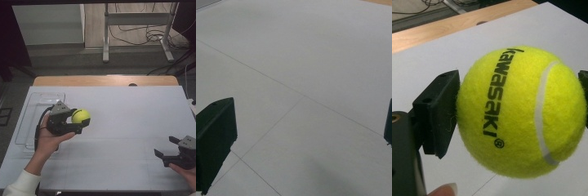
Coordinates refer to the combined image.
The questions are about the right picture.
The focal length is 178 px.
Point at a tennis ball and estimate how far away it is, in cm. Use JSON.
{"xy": [522, 110], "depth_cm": 7.6}
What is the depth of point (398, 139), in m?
0.062
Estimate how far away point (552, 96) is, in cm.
7.8
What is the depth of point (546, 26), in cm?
48.5
